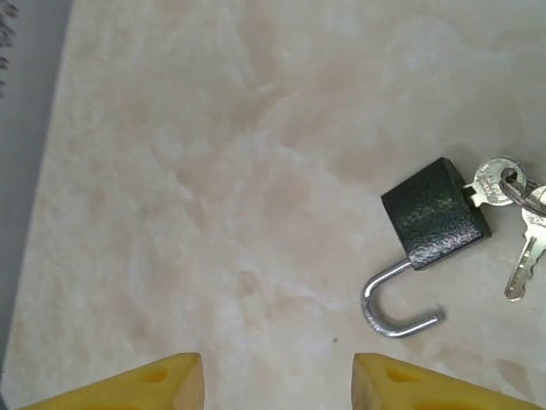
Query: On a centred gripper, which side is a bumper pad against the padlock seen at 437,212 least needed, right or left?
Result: left
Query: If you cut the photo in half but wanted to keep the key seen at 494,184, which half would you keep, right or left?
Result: right
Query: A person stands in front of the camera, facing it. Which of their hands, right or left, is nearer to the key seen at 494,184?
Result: left
